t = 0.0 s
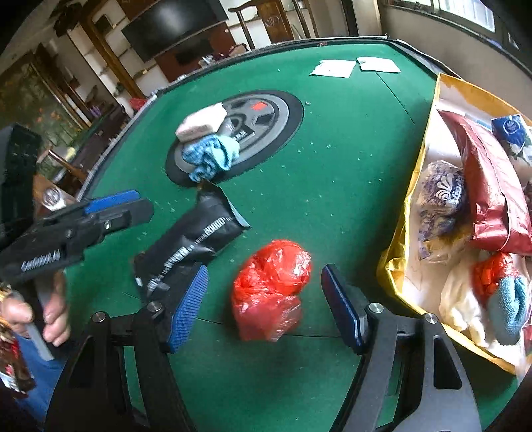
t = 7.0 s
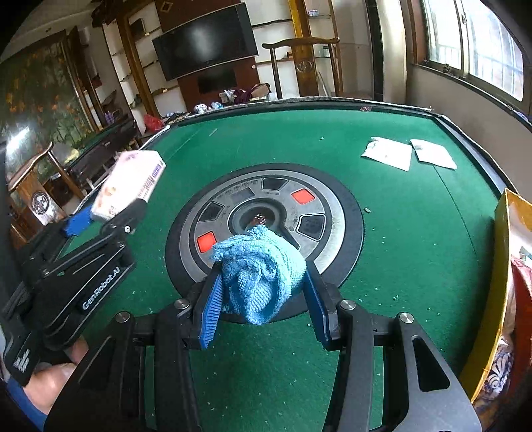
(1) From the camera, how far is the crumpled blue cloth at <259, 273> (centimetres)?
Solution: 9.0 centimetres
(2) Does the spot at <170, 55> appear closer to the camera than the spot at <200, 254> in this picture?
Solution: no
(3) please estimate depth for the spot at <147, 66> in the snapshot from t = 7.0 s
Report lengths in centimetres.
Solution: 190.3 centimetres
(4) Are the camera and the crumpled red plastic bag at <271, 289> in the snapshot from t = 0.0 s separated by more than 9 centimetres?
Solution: yes
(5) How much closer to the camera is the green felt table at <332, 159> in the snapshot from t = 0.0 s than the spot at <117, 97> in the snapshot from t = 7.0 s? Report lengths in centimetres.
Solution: 199.8 centimetres
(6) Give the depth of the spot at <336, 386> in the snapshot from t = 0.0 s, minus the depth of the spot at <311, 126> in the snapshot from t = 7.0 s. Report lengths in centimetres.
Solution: -28.8 centimetres
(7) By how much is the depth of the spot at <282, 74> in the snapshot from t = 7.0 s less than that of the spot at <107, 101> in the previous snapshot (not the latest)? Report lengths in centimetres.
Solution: 31.4 centimetres
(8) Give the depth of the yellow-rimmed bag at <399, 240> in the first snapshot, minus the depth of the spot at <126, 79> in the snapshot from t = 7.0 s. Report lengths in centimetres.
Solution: -190.3 centimetres
